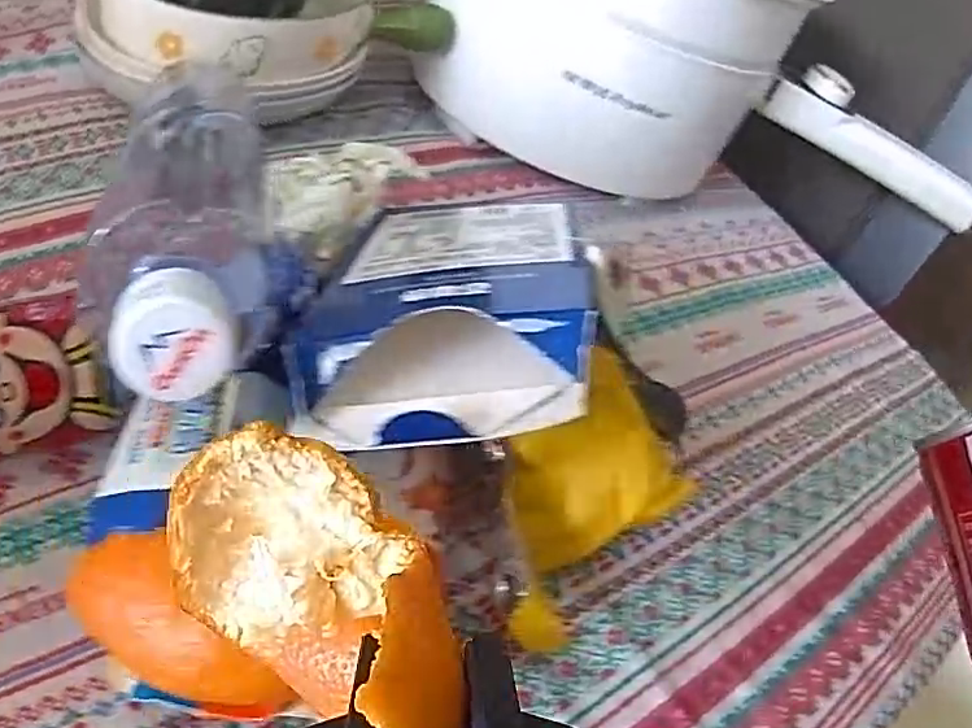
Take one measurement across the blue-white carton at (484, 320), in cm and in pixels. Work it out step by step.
Real size ≈ 9.3 cm
Endpoints: (286, 337), (595, 311)
Size in the image = √((595 − 286)² + (337 − 311)²) = 310 px
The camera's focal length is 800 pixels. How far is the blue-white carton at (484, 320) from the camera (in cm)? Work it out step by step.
Distance from the camera = focal length × real size ÷ size in the image = 800 × 9.3 ÷ 310 = 24.0 cm
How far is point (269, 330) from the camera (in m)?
0.238
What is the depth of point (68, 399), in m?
0.240
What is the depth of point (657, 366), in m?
0.395
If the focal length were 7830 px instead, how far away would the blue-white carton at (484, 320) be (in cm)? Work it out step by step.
Distance from the camera = focal length × real size ÷ size in the image = 7830 × 9.3 ÷ 310 = 234.9 cm
